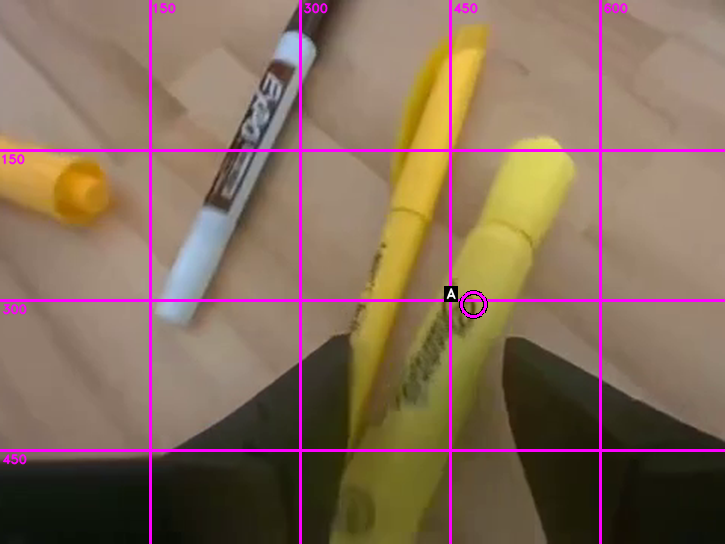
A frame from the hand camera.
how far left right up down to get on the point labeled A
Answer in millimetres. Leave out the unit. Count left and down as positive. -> [-8, -13]
